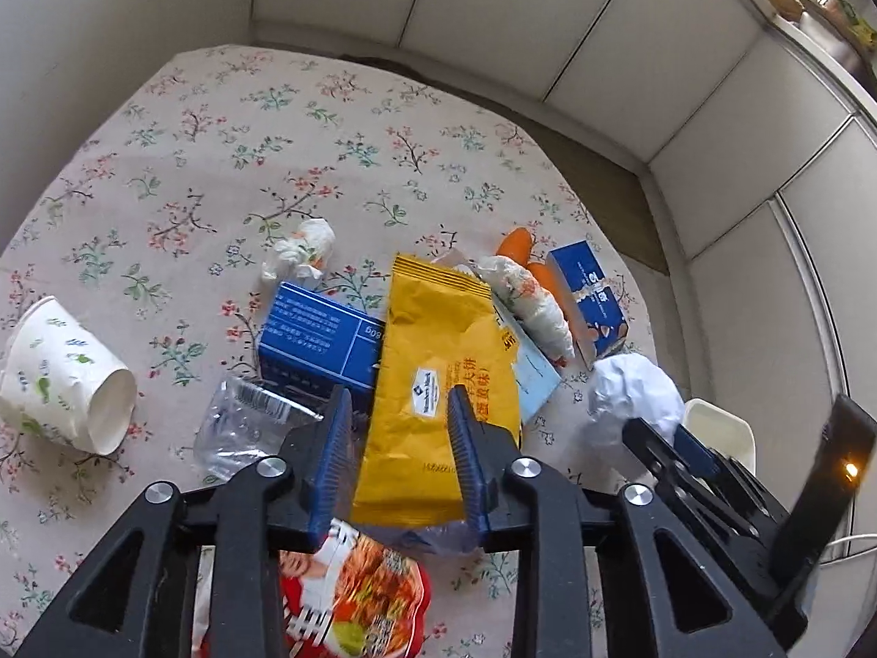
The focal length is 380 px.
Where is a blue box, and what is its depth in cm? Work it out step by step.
Position in the image: (322, 336)
Opposite edges: (306, 397), (340, 305)
Apparent span = sqrt((340 - 306)^2 + (397 - 305)^2) = 98 px
Actual span: about 5.0 cm
Depth = focal length * actual span / apparent span = 380 * 5.0 / 98 = 19.4 cm
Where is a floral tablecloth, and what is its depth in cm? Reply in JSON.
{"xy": [176, 173], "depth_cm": 24.9}
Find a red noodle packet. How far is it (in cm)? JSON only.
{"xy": [358, 607], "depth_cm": 10.8}
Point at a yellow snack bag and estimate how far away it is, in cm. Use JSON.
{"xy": [439, 369], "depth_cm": 17.8}
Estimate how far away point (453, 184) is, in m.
0.322
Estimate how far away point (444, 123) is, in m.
0.359
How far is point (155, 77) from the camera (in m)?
0.302
